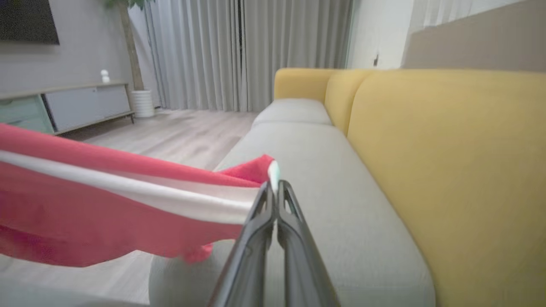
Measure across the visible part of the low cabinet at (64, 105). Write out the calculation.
Real size ≈ 35.9 cm
Edges: (62, 87), (68, 131)
Apparent size = √((68 - 62)² + (131 - 87)²) = 44 px
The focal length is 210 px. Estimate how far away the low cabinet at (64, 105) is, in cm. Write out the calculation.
Depth = focal length · real size / apparent size = 210 · 35.9 / 44 = 171.3 cm
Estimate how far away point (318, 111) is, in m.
1.708
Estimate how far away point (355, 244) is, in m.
0.409
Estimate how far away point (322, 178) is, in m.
0.623
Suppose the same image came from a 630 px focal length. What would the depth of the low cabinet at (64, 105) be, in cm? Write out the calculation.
Depth = focal length · real size / apparent size = 630 · 35.9 / 44 = 514.0 cm
